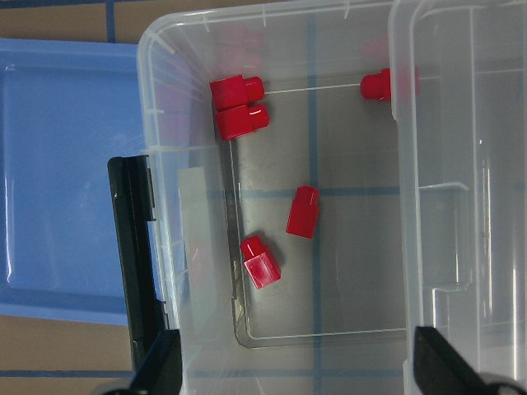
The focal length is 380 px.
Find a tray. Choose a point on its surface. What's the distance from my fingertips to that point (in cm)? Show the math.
Where the fingertips would meet: at (295, 335), depth ~ 16.0 cm
Tray: at (67, 181), depth ~ 47.7 cm
Ahead = object depth - fingertip depth = 47.7 - 16.0 = 31.7 cm
Right of the fingertips ~ -26.1 cm
Down from the fingertips ~ -8.0 cm
Total distance = sqrt(ahead**2 + right**2 + down**2) = sqrt(31.7**2 + (-26.1)**2 + (-8.0)**2) = 41.8 cm
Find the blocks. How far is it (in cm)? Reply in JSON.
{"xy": [302, 211], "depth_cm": 42.9}
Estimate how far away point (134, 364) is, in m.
0.31
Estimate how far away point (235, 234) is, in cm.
47.4
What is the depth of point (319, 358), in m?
0.49
